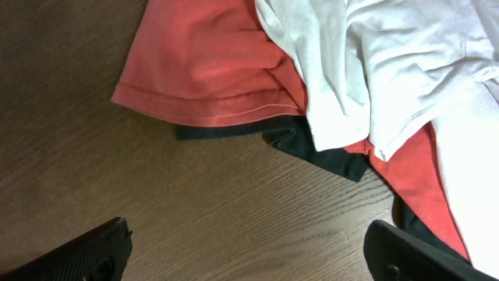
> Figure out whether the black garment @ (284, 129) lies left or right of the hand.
right
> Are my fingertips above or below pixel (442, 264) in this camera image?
above
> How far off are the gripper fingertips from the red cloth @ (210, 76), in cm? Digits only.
13.4
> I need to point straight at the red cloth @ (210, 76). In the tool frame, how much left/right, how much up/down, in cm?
left 2.9, then up 3.4
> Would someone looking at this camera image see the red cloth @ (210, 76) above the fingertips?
yes
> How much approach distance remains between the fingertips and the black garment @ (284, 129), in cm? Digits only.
10.9
